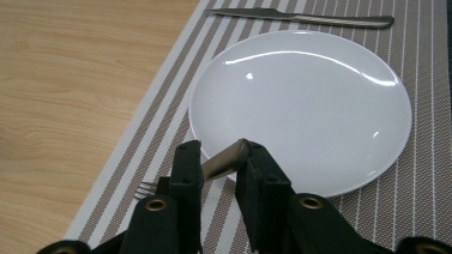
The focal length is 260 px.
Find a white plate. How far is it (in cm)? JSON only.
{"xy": [297, 92], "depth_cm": 27.4}
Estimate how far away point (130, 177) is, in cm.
26.3
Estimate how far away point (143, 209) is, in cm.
6.9
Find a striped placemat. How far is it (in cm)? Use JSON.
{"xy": [396, 209], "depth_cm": 20.7}
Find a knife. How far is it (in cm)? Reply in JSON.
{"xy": [374, 22], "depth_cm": 30.0}
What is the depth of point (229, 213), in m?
0.23
